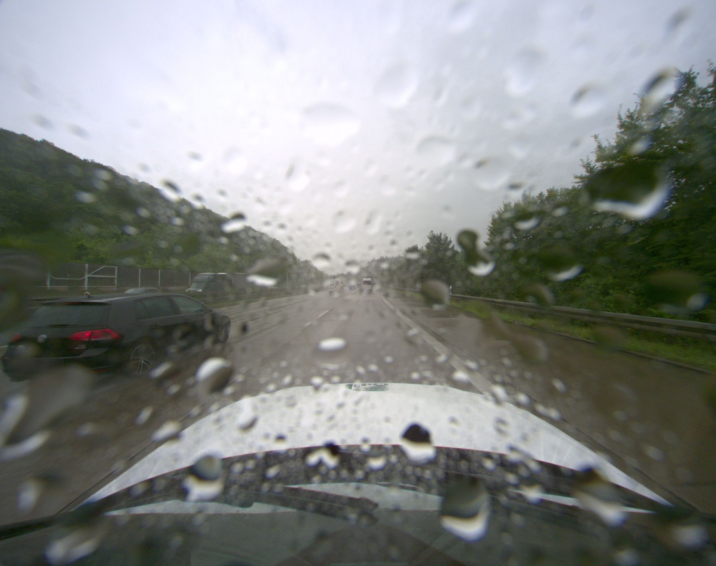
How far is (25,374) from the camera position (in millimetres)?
3044

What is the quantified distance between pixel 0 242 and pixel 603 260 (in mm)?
53550

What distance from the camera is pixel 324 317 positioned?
40.8 feet

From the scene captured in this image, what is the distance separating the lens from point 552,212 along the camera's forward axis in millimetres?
13516

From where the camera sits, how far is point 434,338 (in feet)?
23.5

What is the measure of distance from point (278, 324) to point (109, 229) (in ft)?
188

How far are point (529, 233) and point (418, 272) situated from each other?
102ft

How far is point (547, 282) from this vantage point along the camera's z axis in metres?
14.3

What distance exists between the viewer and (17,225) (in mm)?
57812

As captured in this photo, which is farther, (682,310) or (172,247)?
(172,247)

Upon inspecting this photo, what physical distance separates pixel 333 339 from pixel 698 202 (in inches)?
517

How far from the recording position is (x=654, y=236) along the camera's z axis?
34.4 feet

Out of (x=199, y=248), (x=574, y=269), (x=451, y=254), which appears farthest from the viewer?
(x=199, y=248)

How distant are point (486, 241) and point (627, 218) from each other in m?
11.3

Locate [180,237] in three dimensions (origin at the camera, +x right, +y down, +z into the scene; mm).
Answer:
(-43941, -10965, 67029)

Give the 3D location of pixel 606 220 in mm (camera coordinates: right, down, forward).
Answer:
(9912, -2447, 10481)

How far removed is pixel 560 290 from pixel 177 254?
72.9 meters

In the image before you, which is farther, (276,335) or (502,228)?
(502,228)

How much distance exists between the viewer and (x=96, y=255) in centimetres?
3889

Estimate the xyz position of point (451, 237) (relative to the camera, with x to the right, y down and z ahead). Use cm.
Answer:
(1450, -694, 4130)

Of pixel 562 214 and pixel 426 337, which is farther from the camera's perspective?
pixel 562 214

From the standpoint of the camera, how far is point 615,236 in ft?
34.8

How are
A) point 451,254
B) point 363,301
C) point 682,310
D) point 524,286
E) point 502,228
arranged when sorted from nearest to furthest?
point 682,310 → point 524,286 → point 502,228 → point 451,254 → point 363,301
